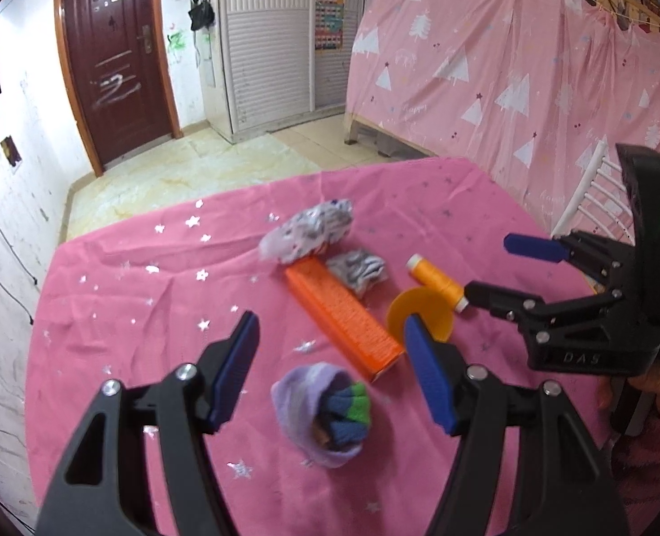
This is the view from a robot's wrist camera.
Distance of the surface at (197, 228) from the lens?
Approximately 24.1 cm
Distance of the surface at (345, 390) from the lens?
Approximately 12.8 cm
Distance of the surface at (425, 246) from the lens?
Approximately 23.8 cm
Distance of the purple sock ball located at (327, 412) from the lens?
Approximately 11.9 cm
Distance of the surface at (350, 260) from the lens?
Approximately 19.2 cm
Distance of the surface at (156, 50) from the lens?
Approximately 136.7 cm
